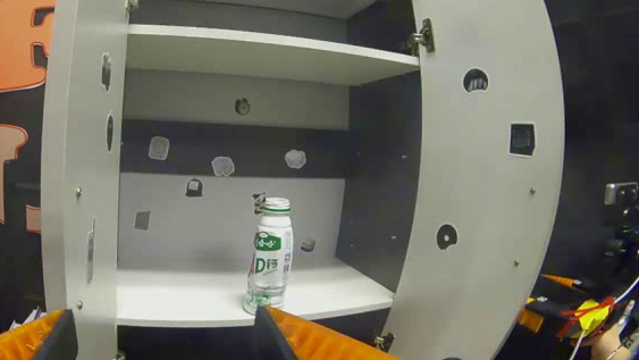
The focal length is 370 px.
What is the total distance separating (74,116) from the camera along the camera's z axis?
174 mm

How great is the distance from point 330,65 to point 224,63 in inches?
7.49

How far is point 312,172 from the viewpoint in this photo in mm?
818

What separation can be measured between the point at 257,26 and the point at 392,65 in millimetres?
320

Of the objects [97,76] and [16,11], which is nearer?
[97,76]

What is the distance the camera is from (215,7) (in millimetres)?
666

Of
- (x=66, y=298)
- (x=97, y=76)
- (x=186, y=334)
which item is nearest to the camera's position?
(x=66, y=298)

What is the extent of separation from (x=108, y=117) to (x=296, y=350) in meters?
0.287

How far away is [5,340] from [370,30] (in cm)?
78.9

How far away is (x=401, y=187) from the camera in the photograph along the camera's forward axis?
0.652m

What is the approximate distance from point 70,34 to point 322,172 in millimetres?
694

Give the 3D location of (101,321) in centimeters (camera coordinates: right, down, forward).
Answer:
(-20.0, 17.2, 29.3)

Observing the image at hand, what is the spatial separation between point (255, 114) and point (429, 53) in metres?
0.387

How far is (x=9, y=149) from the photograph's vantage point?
0.631 meters

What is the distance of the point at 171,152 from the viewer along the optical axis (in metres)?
0.679

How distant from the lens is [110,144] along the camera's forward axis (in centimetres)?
31.3

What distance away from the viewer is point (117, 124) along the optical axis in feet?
1.139

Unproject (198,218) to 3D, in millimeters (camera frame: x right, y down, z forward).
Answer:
(-246, 93, 717)

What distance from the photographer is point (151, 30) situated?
0.403 metres

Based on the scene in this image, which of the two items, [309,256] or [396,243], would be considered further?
[309,256]

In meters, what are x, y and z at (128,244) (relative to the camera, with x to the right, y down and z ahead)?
(-0.377, 0.161, 0.659)

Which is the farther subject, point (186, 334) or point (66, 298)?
point (186, 334)

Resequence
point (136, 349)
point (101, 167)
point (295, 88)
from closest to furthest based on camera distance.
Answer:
1. point (101, 167)
2. point (136, 349)
3. point (295, 88)
